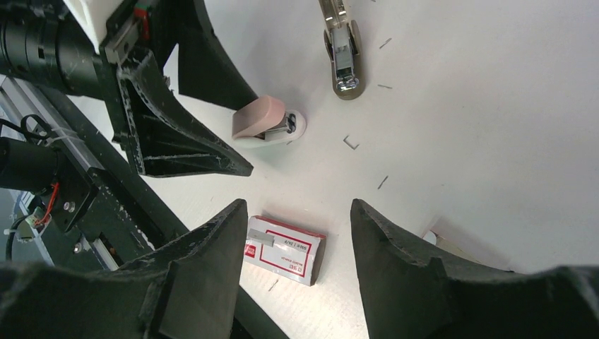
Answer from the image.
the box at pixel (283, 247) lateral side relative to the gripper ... Left.
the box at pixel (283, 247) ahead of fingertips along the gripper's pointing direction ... 22 mm.
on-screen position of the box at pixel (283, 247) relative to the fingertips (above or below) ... Below.
